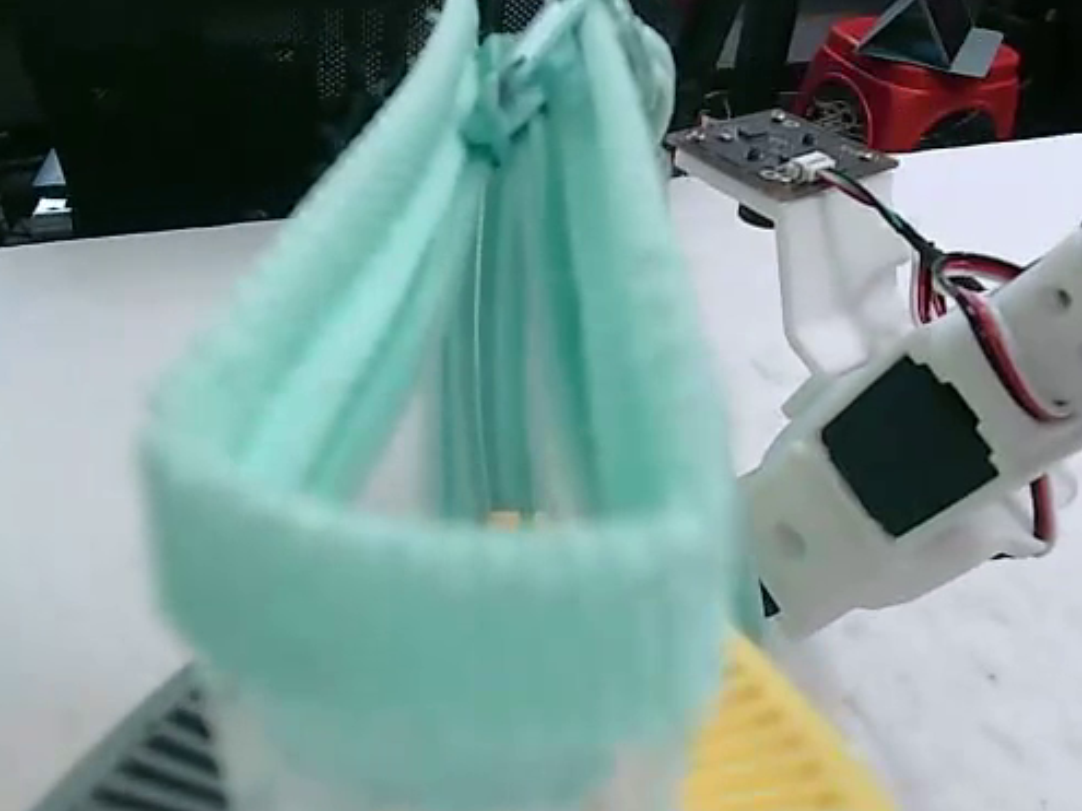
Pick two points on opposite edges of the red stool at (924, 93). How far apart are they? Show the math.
Real size ≈ 32.2 cm
Edge pixels: (807, 70), (1014, 111)
Apparent size = √((1014 - 807)² + (111 - 70)²) = 211 px
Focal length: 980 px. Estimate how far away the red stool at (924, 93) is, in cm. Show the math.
Depth = focal length × real size / apparent size = 980 × 32.2 / 211 = 149.6 cm
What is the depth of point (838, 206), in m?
0.234
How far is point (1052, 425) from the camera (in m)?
0.180
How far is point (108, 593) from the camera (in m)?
0.319
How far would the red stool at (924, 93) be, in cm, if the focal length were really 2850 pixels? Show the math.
Depth = focal length × real size / apparent size = 2850 × 32.2 / 211 = 434.9 cm
